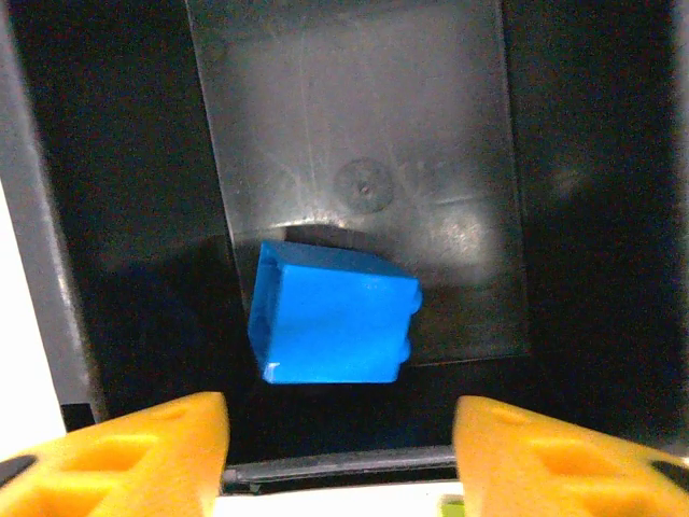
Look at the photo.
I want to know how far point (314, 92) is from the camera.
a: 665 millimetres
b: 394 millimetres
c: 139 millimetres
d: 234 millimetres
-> c
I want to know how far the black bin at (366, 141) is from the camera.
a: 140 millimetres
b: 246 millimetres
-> a
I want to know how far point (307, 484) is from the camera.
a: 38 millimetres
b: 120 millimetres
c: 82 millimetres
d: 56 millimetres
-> b
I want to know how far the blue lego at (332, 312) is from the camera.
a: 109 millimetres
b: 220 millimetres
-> a
